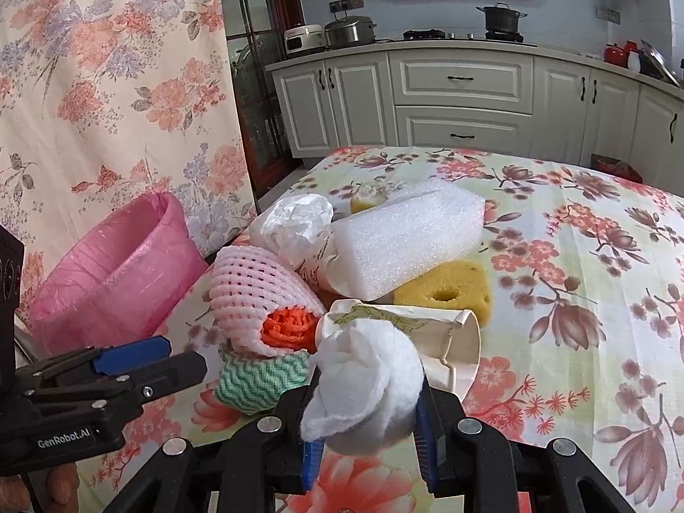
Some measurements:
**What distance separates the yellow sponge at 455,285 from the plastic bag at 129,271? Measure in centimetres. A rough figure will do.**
28 centimetres.

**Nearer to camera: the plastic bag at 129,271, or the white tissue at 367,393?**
The white tissue.

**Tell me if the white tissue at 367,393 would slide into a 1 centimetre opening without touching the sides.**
No.

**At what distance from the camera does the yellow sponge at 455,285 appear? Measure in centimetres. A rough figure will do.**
21 centimetres.

